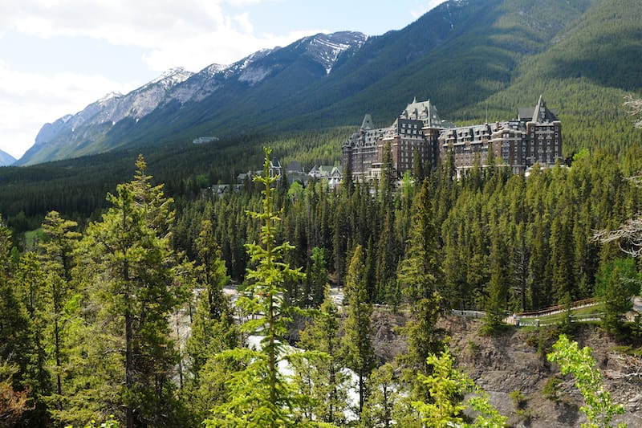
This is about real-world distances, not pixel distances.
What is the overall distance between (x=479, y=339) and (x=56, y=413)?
1959 inches

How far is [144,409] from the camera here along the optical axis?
57.2 feet

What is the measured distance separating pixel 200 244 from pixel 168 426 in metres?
23.7

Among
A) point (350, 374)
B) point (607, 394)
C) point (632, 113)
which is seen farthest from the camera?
point (350, 374)

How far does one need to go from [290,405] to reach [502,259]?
61.4 metres

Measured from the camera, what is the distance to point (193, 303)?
4094 centimetres

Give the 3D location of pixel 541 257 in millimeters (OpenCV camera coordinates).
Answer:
(31011, 6101, 65625)

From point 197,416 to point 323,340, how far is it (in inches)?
673

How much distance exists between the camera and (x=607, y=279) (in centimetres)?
5544

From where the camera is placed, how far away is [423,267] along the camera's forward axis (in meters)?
26.7

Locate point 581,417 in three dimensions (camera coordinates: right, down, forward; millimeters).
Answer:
(26168, 20483, 46844)

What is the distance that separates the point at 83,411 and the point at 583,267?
6670 centimetres

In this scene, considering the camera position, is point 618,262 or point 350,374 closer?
point 350,374

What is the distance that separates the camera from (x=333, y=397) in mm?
32156

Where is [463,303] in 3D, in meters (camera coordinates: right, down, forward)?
(20.84, 13.15, 68.19)

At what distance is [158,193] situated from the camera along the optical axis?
27.5 meters

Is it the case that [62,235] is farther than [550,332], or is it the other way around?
[550,332]

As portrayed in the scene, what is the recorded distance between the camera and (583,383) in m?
10.4

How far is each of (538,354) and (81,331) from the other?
5011 centimetres

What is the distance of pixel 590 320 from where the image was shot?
2074 inches

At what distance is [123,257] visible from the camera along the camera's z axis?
56.7 ft

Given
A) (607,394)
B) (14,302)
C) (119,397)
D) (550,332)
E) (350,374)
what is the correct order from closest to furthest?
(607,394) → (119,397) → (14,302) → (350,374) → (550,332)

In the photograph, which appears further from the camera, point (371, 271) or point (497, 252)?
point (371, 271)
